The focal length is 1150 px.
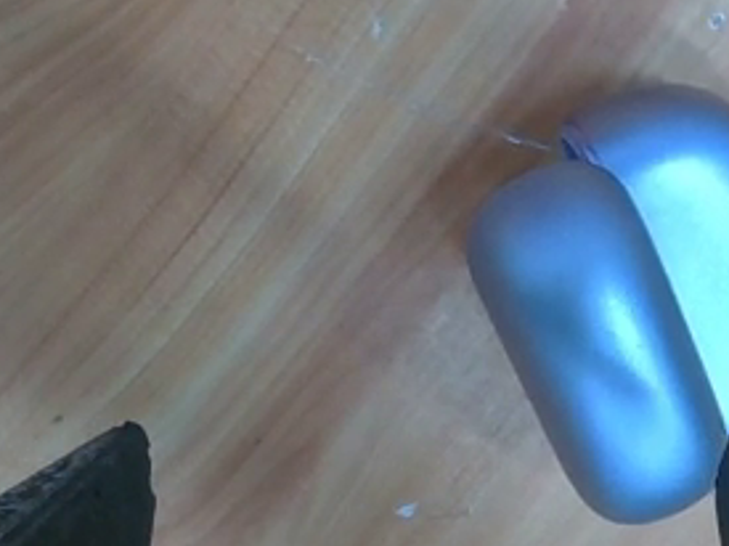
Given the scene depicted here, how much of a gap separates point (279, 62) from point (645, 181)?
0.202 feet

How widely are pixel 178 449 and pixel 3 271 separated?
0.04 m

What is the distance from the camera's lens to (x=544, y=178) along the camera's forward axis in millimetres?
165

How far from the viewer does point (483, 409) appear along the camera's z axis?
0.689ft

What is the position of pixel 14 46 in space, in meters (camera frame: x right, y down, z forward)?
(-0.054, -0.035, 0.185)

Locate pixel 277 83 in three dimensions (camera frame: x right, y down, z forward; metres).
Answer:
(-0.014, -0.031, 0.189)

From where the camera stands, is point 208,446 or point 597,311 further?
point 208,446

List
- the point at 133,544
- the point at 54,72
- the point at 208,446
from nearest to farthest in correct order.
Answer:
the point at 133,544, the point at 54,72, the point at 208,446

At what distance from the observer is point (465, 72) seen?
190mm

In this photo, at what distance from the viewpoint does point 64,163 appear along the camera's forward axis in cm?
19.1

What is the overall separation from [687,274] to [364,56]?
0.06m

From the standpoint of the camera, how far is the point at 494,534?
0.717 feet

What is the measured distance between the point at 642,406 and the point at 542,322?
2.0 centimetres

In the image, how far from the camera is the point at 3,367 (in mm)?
201

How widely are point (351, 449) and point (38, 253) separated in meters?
0.07

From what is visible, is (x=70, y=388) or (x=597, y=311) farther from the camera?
(x=70, y=388)

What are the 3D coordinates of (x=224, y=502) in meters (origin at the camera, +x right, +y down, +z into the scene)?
(-0.026, 0.042, 0.212)

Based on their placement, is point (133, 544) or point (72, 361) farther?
point (72, 361)

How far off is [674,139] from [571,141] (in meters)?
0.02

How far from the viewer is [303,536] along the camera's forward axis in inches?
8.49

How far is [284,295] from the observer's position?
0.658 ft

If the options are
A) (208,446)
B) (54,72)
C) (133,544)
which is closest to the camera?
(133,544)

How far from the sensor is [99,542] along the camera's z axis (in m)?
0.13
